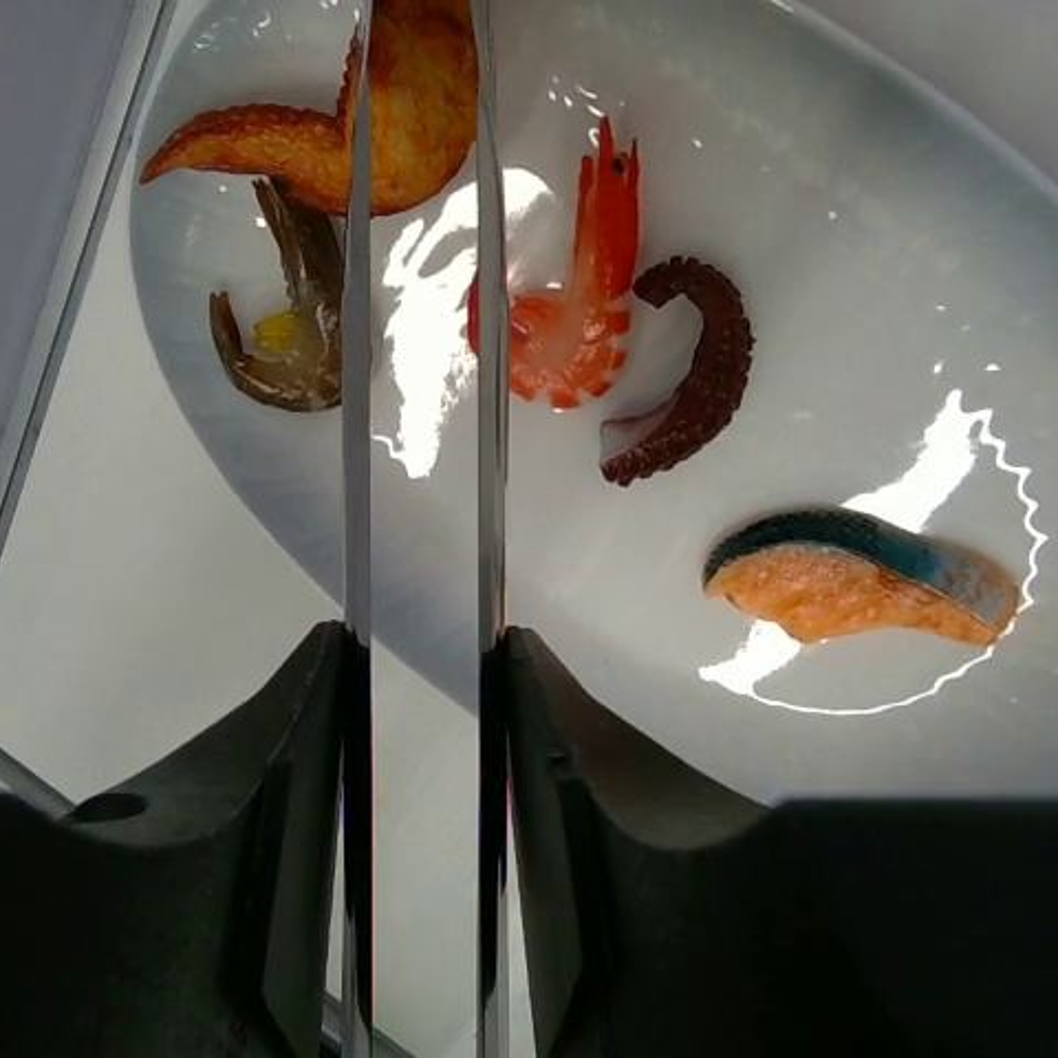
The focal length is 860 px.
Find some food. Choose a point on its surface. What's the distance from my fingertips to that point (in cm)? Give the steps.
Where the fingertips would meet: pixel (433, 648), depth ≈ 14.9 cm
Food: pixel (829, 574), depth ≈ 23.2 cm
Ahead = object depth − fingertip depth = 23.2 − 14.9 = 8.3 cm
Right of the fingertips ≈ 10.7 cm
Down from the fingertips ≈ -0.9 cm
Distance = √(ahead² + right² + down²) = √(8.3² + 10.7² + (-0.9)²) = 13.6 cm
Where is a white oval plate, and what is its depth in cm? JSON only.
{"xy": [948, 384], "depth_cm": 21.2}
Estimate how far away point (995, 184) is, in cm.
18.0
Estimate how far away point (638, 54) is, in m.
0.203
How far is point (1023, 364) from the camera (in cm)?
20.3
